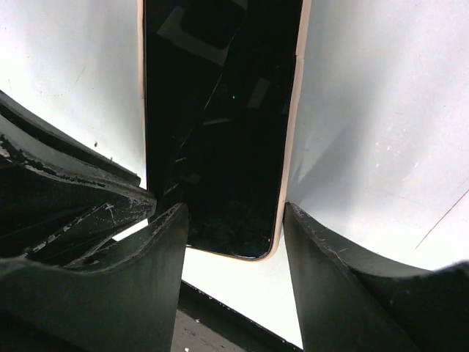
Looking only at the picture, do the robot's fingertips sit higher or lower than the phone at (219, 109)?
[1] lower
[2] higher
[1] lower
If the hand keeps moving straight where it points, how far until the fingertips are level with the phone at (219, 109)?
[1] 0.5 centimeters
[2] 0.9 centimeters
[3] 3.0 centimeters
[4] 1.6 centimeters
[3] 3.0 centimeters
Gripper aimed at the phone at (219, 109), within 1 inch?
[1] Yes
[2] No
[2] No
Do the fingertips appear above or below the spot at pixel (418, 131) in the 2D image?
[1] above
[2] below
[2] below
